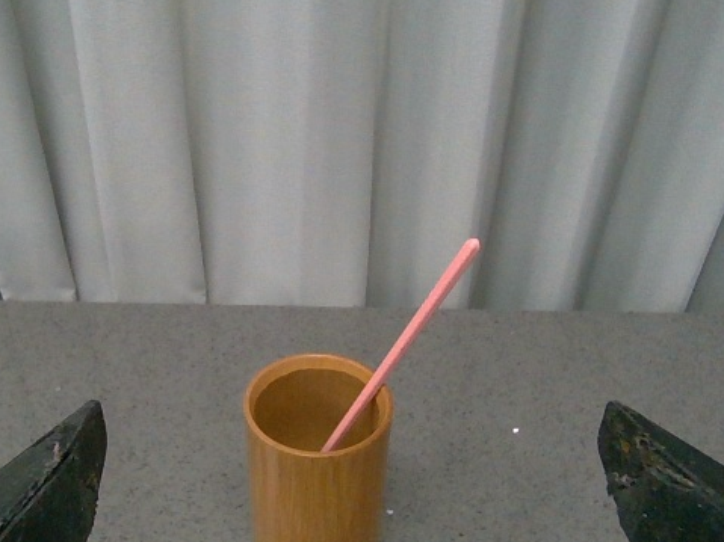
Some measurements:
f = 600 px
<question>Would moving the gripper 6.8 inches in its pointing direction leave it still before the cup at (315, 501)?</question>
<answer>no</answer>
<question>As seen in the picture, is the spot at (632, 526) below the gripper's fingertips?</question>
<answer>yes</answer>
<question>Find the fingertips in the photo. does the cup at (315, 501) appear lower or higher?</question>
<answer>lower</answer>
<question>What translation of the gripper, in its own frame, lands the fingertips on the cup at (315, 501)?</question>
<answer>0.2 inches right, 7.3 inches down, 5.4 inches forward</answer>
